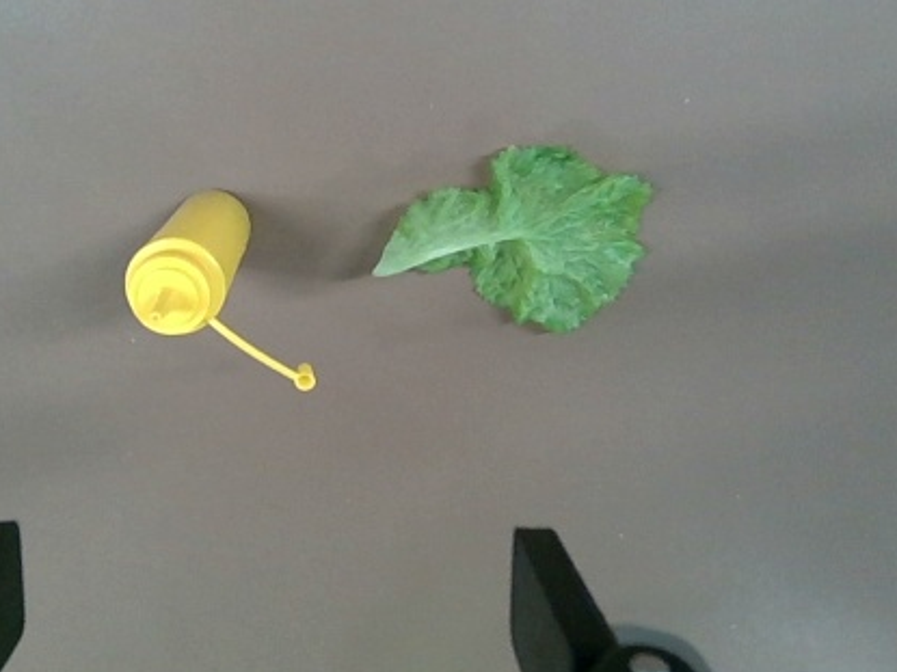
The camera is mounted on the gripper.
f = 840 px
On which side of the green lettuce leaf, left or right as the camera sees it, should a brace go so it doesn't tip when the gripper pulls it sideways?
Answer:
left
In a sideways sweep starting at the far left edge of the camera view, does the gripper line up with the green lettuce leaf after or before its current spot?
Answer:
after
